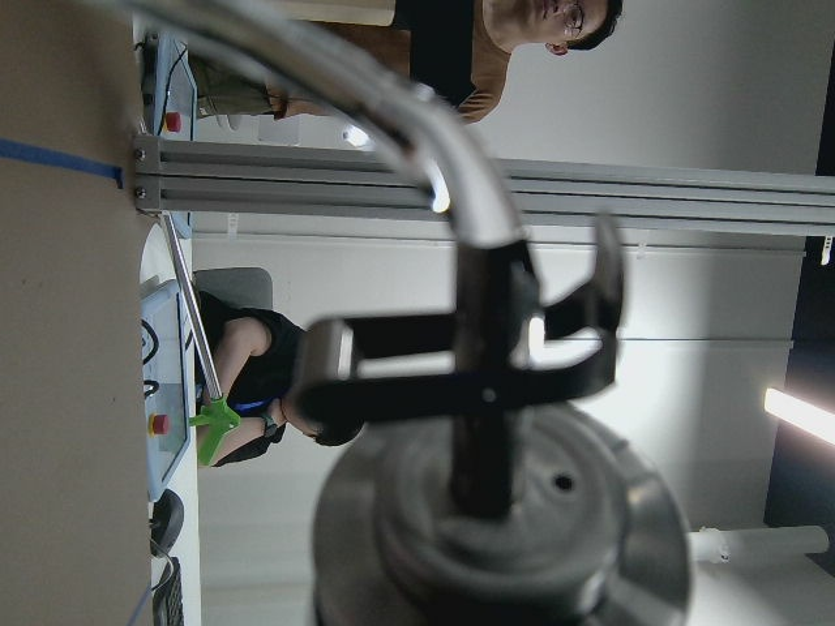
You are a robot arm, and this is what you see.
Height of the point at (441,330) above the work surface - 21 centimeters.
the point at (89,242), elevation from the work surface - 0 centimeters.
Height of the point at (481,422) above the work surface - 21 centimeters.
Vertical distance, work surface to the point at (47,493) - 0 centimeters.
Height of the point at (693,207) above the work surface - 53 centimeters.
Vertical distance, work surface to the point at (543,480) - 23 centimeters.
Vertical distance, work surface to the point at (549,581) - 23 centimeters.
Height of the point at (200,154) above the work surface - 6 centimeters.
